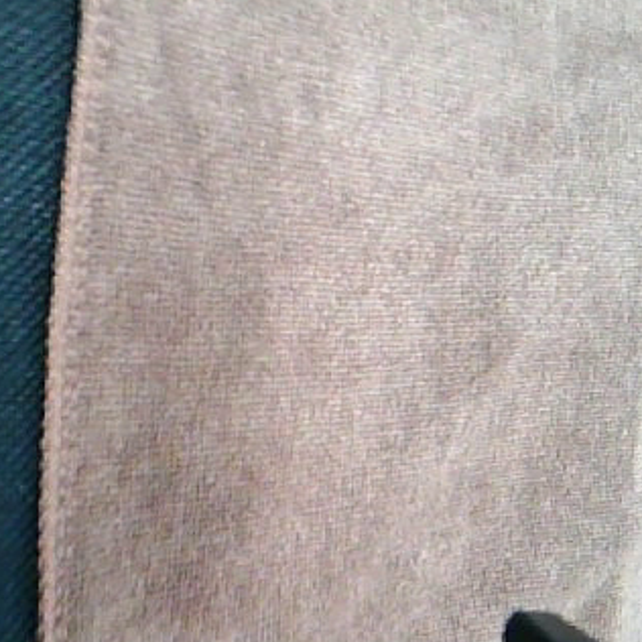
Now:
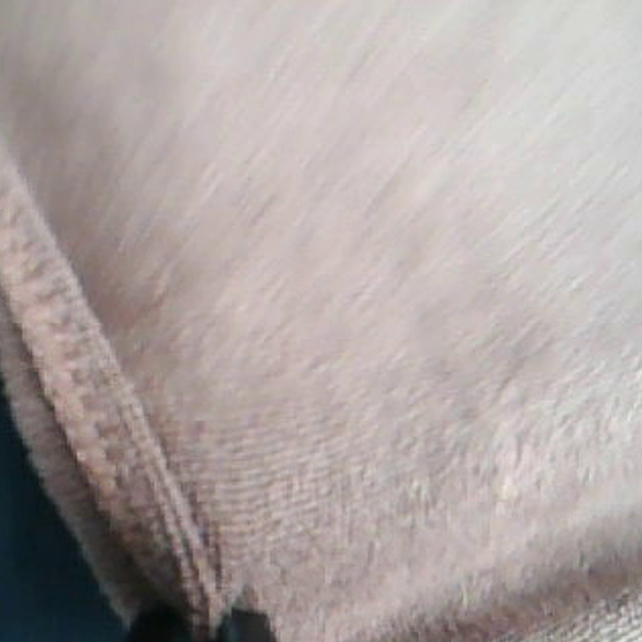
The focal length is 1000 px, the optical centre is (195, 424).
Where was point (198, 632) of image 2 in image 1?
on the gripper
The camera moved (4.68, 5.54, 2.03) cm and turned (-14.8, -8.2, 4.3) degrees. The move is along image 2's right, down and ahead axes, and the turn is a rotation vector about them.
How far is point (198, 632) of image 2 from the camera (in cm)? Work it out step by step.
Match in image 1: it moves with the camera, so can't triangulate
Depth by eye: about 11.1 cm
